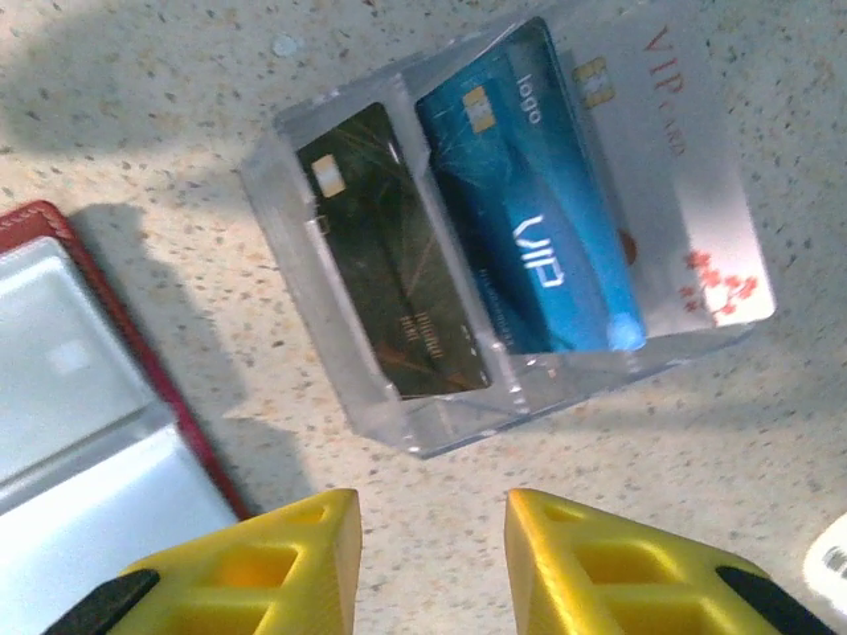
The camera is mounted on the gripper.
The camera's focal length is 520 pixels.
**After a pan to centre the white card at (688, 212) that goes twice as far as needed, on which side of centre does the white card at (688, 212) end up, right or left?**
left

**If the black card at (391, 252) tows the blue card at (563, 285) behind it, which way is the pair heading in the image, right or left?**
left

**Between the black card at (391, 252) and the white card at (688, 212), which has the larger pixel column number, counting from the image's left edge: the white card at (688, 212) or the black card at (391, 252)?**
the white card

**Does hugging the left side of the frame give less or more clearance from the blue card at (563, 285) than hugging the right side?**
more

